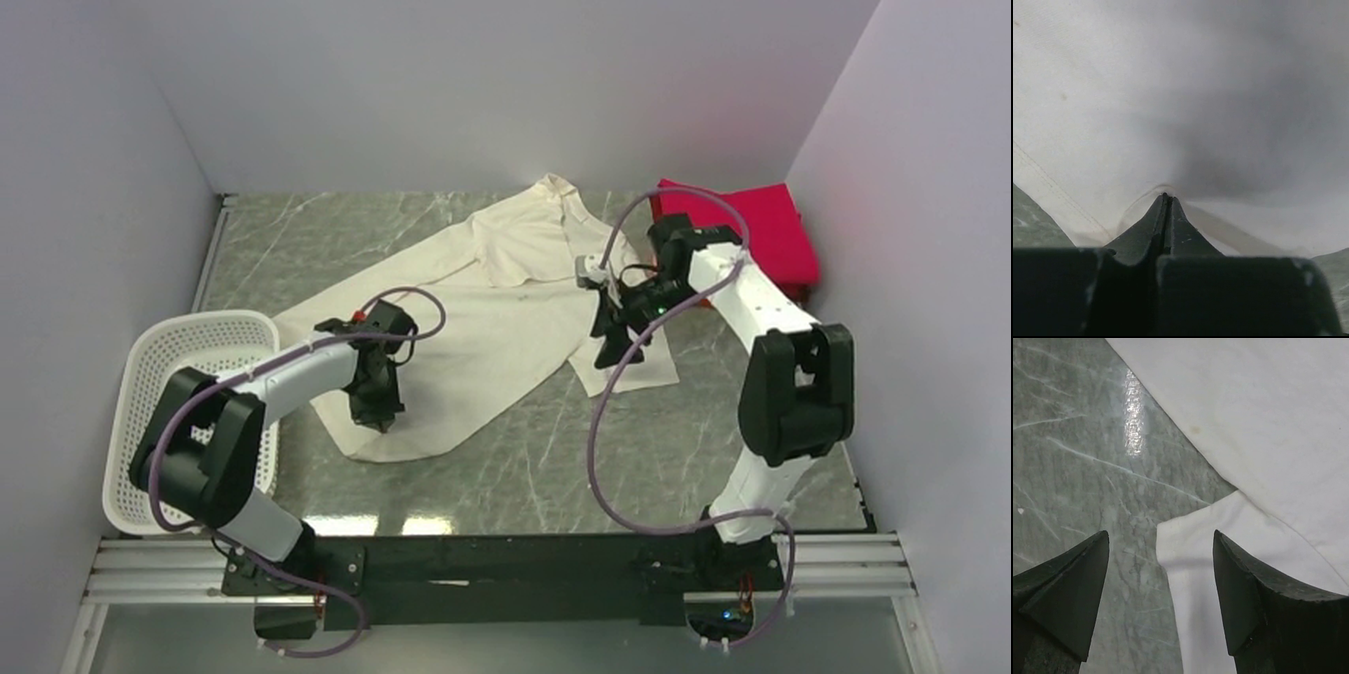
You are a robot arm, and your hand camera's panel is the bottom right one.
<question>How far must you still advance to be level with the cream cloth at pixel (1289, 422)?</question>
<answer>132 mm</answer>
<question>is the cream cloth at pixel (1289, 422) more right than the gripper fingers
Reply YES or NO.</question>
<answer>YES</answer>
